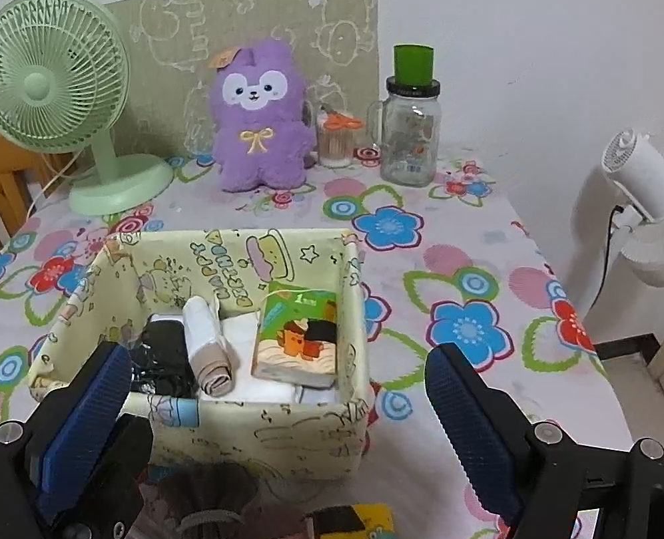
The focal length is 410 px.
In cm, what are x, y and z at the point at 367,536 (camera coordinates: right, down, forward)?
(2.5, 15.0, 19.5)

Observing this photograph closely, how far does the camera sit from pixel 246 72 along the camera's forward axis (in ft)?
1.680

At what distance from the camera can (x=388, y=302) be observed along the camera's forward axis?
38.1 cm

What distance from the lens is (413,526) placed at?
0.223 metres

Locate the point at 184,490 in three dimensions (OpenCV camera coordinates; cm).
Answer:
(-8.2, 13.3, 20.6)

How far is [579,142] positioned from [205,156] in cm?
69.4

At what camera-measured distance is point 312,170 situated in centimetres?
58.9

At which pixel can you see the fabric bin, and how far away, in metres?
(214, 420), 0.186 metres

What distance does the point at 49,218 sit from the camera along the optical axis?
0.503 metres

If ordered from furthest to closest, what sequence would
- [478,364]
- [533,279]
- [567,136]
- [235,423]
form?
[567,136], [533,279], [478,364], [235,423]

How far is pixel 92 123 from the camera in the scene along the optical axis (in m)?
0.413

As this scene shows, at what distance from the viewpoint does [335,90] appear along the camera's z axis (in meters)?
0.599

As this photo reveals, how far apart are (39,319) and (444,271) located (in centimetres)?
42.8

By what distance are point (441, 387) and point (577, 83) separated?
72.9 cm

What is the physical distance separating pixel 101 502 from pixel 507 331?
13.66 inches

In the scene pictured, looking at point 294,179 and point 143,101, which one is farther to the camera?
point 143,101

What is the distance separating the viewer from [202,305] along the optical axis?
317mm

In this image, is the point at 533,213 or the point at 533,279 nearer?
the point at 533,279
